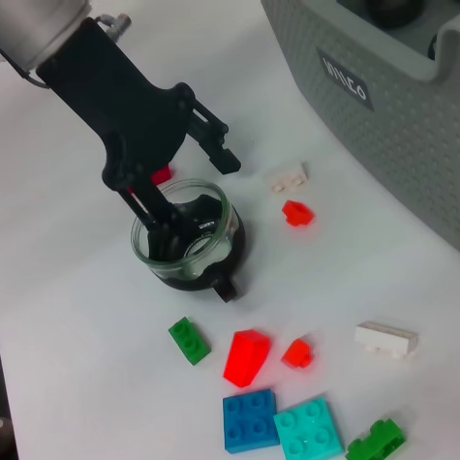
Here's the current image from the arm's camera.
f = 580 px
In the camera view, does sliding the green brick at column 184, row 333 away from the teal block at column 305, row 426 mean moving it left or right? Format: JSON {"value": "left"}
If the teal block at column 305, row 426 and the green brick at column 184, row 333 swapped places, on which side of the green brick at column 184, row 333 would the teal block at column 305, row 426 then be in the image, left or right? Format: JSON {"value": "left"}
